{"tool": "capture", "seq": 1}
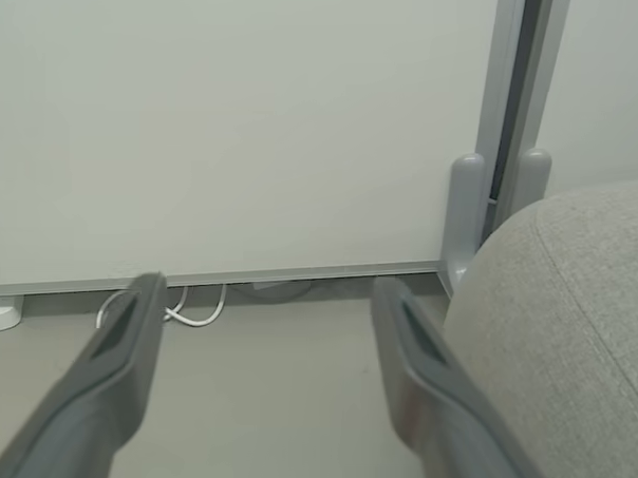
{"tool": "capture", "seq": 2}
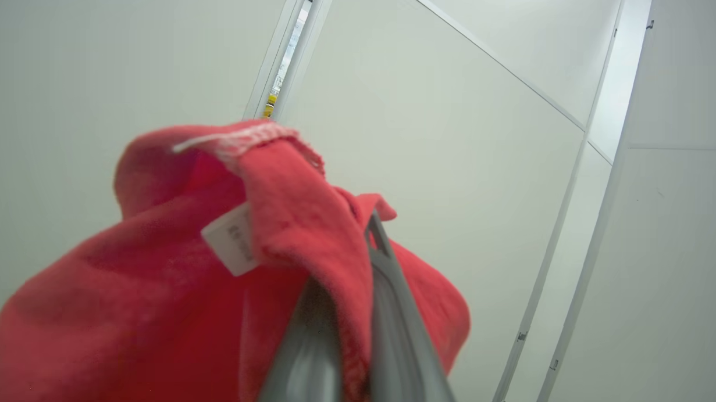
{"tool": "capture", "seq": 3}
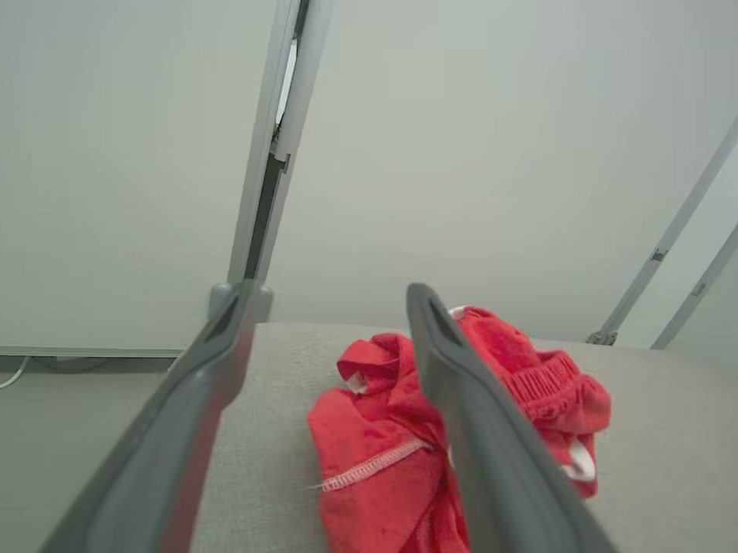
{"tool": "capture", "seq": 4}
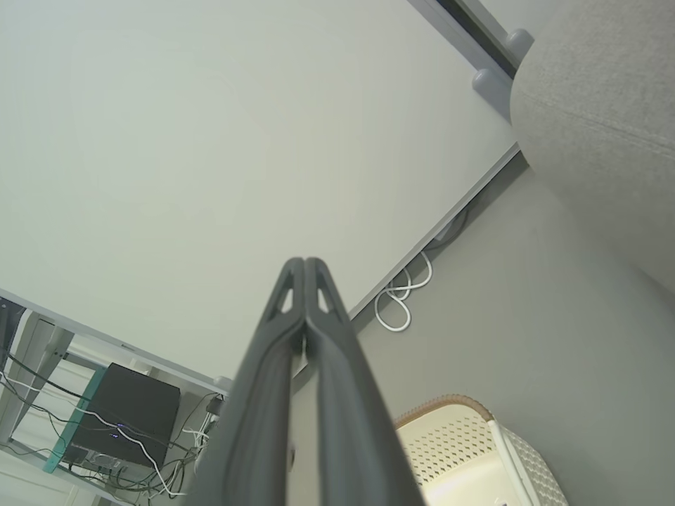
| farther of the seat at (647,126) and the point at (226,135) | the point at (226,135) |
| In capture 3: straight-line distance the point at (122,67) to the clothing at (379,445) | 22.7 inches |
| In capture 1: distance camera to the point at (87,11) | 21.2 inches |
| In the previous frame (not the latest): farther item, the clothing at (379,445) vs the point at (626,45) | the point at (626,45) |
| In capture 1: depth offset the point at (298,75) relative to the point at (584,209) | 9.4 inches |
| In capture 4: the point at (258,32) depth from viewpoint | 21.4 inches |
